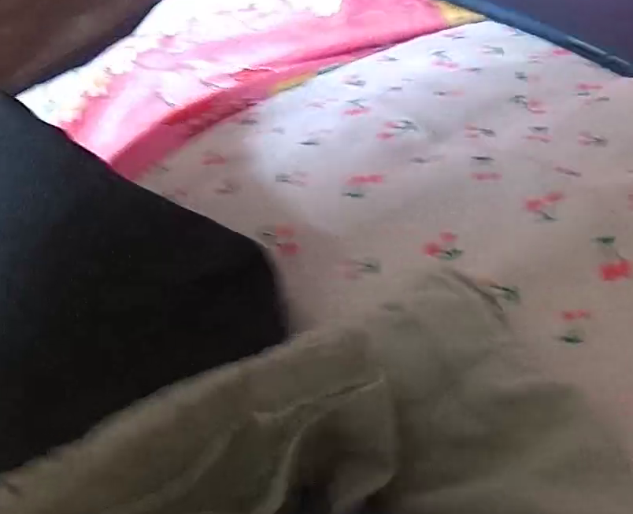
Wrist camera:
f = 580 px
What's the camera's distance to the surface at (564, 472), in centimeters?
11.7 centimeters
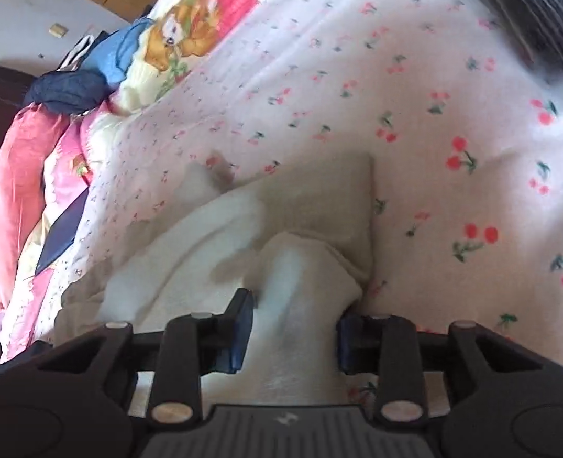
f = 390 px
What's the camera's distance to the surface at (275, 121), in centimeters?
25.1 centimeters
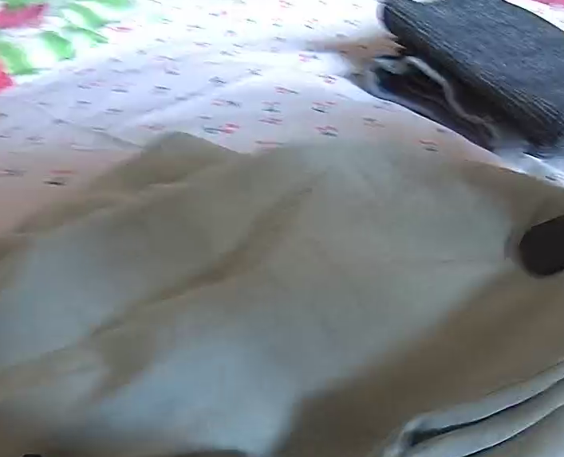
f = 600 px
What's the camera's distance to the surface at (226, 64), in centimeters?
46.1 centimeters
